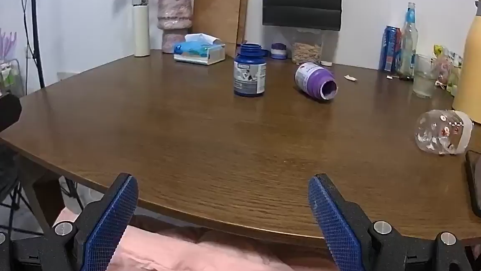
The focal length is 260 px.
Operator: Held up as a printed transparency and seen from its printed side, which side of the cup would the blue bottle @ <249, 63> be on, left or right?
Robot: left
Operator: A person faces the camera. To push the blue bottle @ <249, 63> toward the cup, which way should they slide it, their right or left?
Robot: left
